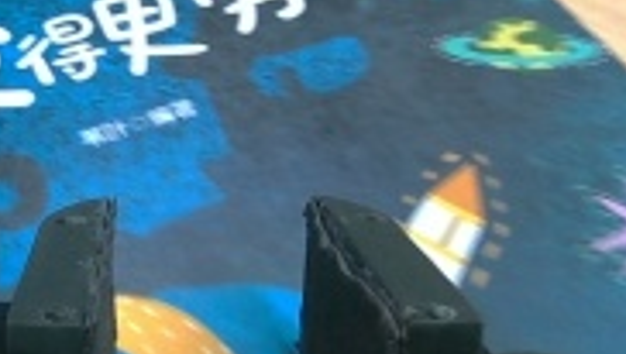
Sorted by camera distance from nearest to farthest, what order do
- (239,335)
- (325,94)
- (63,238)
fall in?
(63,238), (239,335), (325,94)

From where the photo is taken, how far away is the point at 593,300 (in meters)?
0.131

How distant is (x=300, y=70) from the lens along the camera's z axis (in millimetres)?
154

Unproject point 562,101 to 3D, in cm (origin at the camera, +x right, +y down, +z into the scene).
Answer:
(4.6, -1.4, 15.6)

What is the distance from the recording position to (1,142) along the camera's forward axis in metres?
0.135

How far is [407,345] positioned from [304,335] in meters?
0.046

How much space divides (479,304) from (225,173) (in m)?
0.048

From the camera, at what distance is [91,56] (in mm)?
151

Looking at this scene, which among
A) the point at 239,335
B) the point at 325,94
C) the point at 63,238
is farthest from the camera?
the point at 325,94

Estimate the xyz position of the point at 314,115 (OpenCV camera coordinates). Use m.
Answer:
(0.000, -0.012, 0.148)

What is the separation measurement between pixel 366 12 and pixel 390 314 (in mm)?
105

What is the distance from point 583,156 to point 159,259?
7.9 cm

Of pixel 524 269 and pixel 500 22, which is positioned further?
pixel 500 22

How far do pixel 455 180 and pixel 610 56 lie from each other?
47 mm

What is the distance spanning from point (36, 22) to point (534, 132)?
0.337 ft

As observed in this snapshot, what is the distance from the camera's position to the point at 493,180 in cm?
14.3

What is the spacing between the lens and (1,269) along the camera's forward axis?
11.9cm

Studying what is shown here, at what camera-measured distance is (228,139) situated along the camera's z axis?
142 millimetres

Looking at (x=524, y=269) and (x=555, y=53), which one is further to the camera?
(x=555, y=53)

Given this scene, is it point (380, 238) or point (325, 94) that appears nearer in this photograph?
point (380, 238)

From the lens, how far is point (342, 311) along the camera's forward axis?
84mm

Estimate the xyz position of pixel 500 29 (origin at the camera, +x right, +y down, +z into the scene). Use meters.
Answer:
(0.037, -0.030, 0.167)

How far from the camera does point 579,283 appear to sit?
0.132 m
